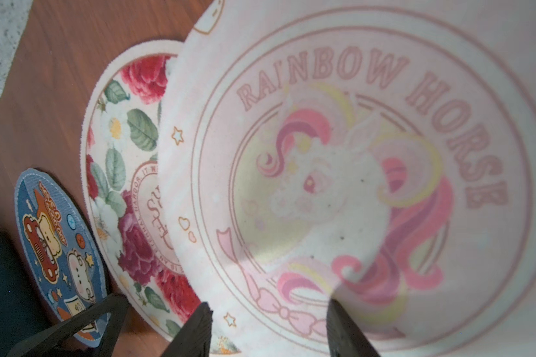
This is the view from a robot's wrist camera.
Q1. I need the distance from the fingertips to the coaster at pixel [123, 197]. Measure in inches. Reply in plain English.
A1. The gap is 4.8 in.

